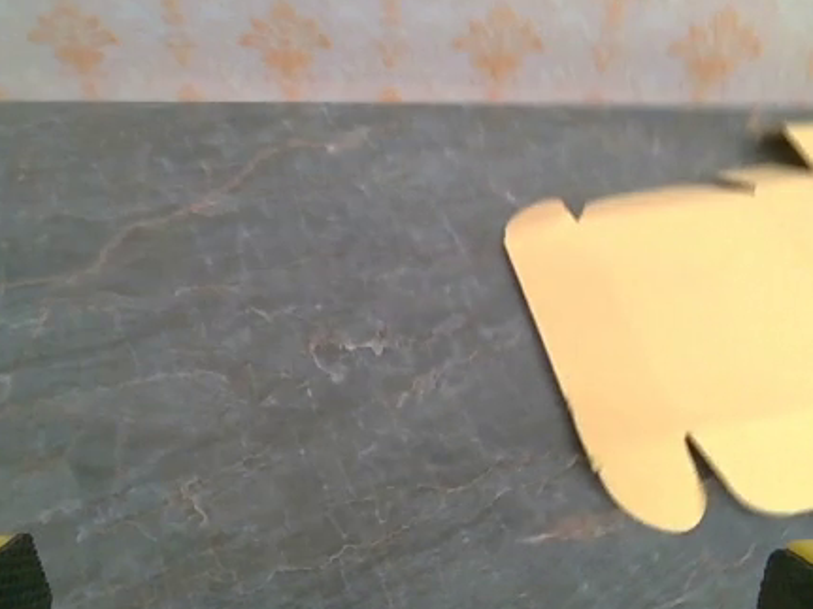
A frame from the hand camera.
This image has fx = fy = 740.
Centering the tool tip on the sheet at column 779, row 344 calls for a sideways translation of 17.0 centimetres right.
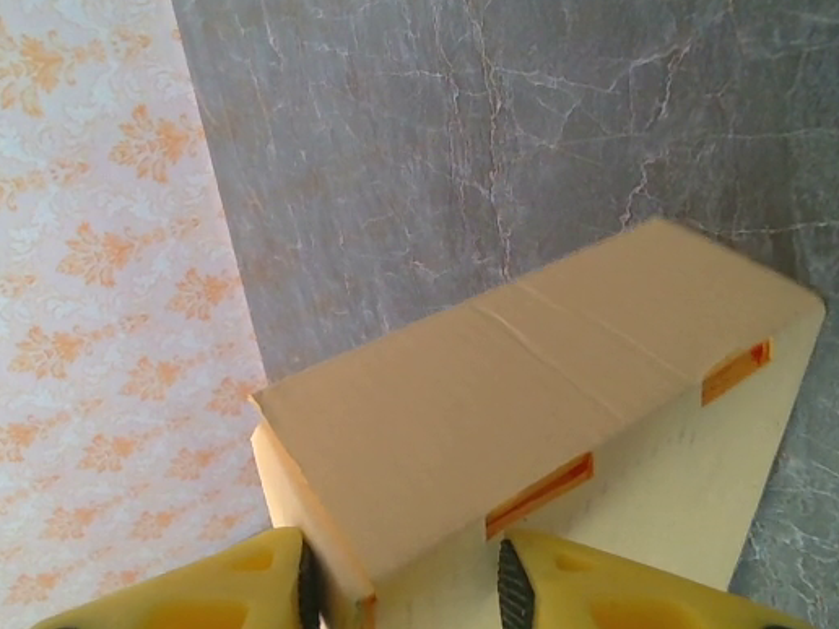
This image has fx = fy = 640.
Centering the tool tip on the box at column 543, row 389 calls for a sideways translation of 1.9 centimetres right.
